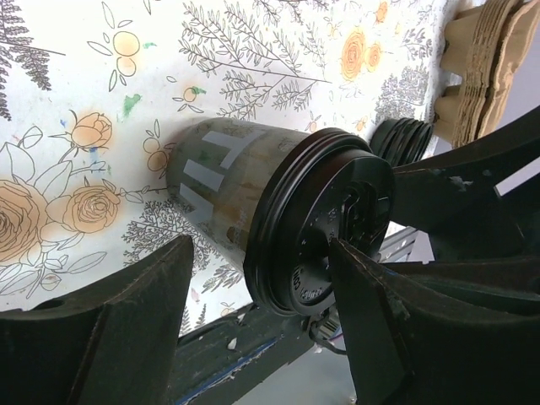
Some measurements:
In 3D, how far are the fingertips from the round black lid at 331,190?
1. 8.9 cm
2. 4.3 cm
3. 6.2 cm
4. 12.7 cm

2. 4.3 cm

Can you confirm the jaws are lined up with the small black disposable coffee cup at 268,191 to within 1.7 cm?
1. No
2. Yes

1. No

